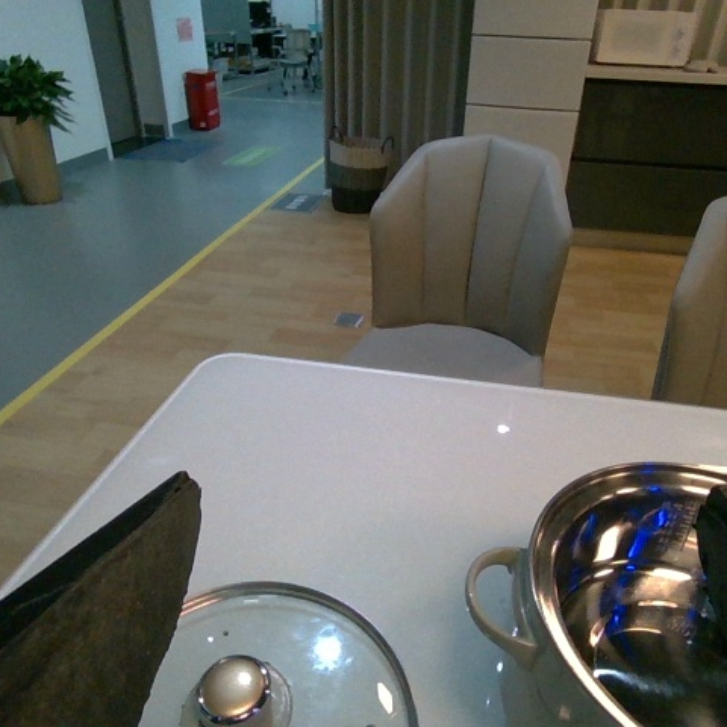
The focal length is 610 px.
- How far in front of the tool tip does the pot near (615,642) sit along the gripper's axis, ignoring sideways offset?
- 19.6 cm
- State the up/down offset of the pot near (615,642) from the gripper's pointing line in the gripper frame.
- 31.0 cm down
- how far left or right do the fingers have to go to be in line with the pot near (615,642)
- 15.1 cm to the right
